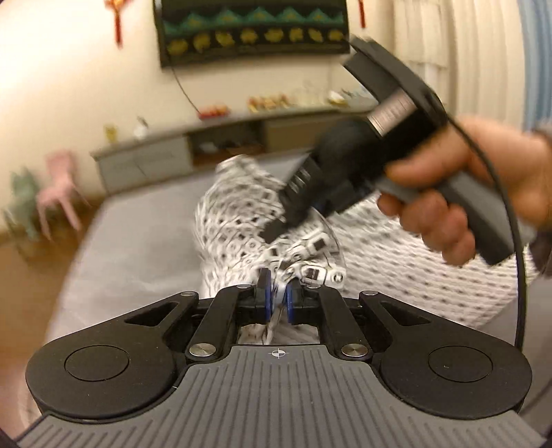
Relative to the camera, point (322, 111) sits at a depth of 1.62 meters.
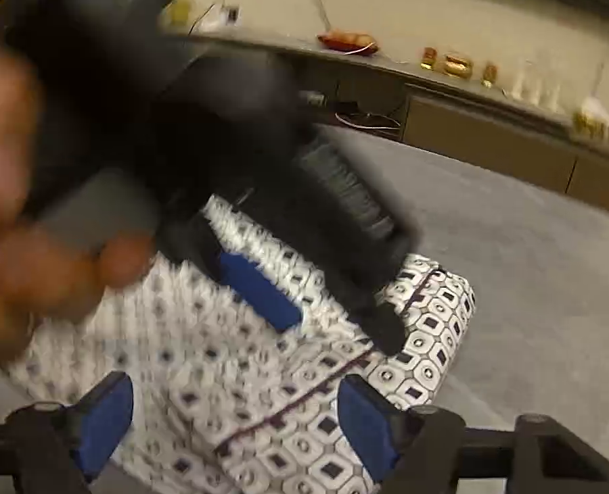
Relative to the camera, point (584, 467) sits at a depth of 0.07 meters.
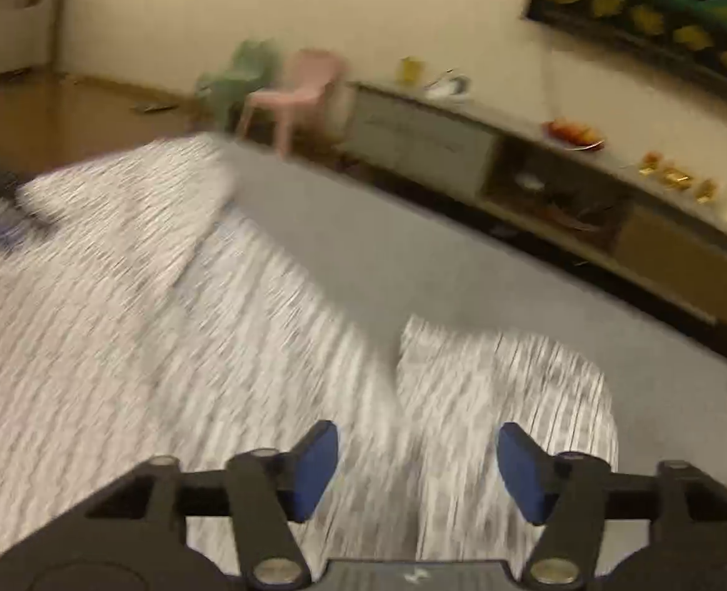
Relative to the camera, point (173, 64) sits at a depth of 2.63 meters.
